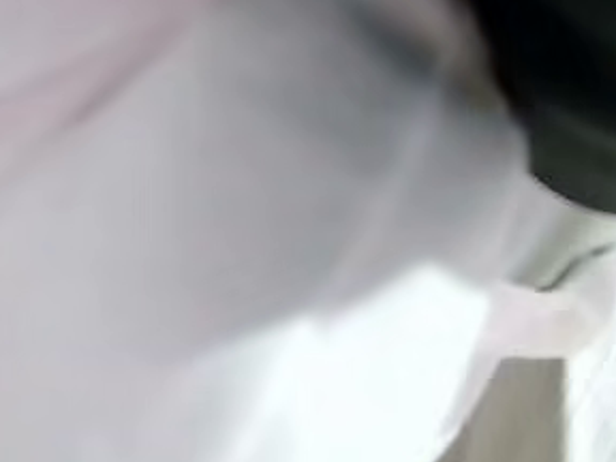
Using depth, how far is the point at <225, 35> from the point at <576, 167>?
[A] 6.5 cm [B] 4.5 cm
[B] 4.5 cm
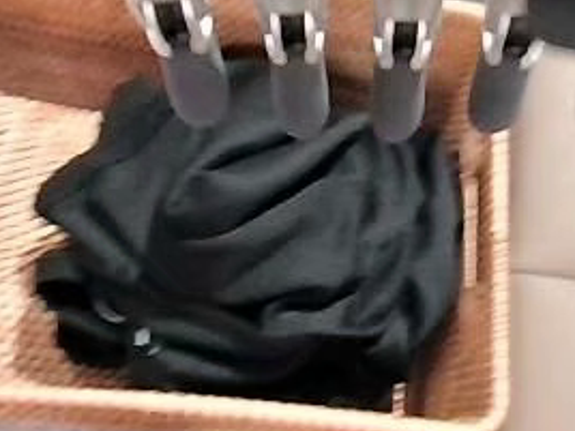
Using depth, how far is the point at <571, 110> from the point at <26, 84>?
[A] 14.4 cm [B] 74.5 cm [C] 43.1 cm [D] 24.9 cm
[C] 43.1 cm
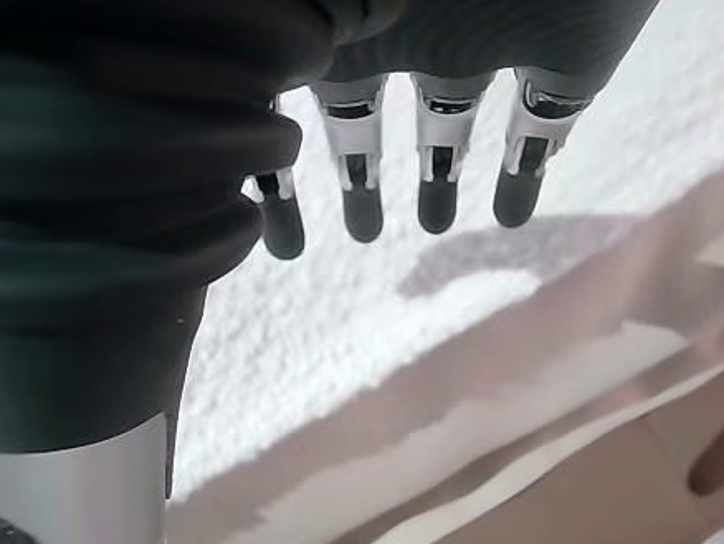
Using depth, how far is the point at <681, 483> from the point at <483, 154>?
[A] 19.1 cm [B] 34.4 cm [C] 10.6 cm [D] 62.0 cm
[B] 34.4 cm
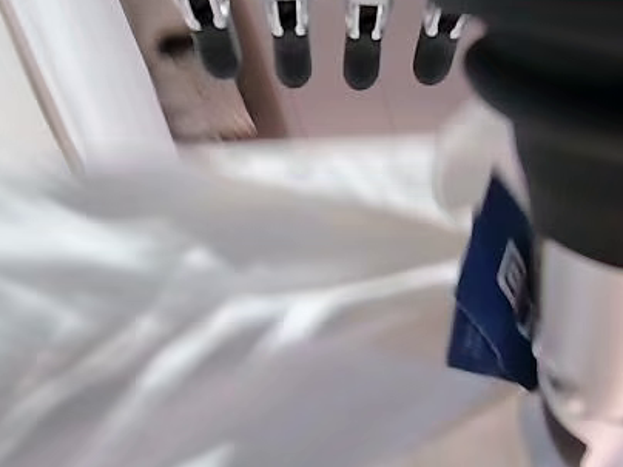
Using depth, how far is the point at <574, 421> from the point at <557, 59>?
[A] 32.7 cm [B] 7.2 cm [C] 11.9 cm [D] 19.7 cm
[C] 11.9 cm
